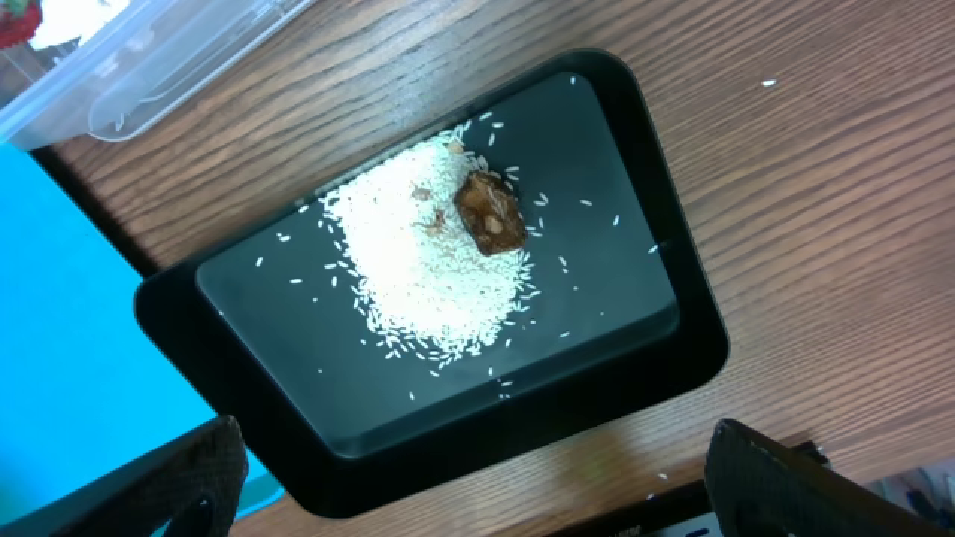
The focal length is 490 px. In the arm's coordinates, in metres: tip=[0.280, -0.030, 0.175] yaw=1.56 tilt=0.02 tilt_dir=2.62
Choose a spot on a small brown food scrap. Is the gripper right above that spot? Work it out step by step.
Small brown food scrap: at (485, 202)
Going straight down, the gripper lands at: (472, 208)
Error right in the picture ≈ 0.006 m
Error up in the picture ≈ 0.002 m
Picture right, in the arm's axes = (cos(yaw), sin(yaw)) = (cos(1.56), sin(1.56)) = (0.011, 1.000)
Picture up, in the arm's axes = (-sin(yaw), cos(yaw)) = (-1.000, 0.011)
Move = error right × picture right + error up × picture up = 0.006 × (0.011, 1.000) + 0.002 × (-1.000, 0.011) = (-0.002, 0.006) m
Target = tip + move = (0.280, -0.030) + (-0.002, 0.006) = (0.278, -0.024) m
Distance to move = √((-0.002)² + 0.006²) = 0.006 m
Lined up (within 0.02 m)? 0.006 < 0.02, so yes
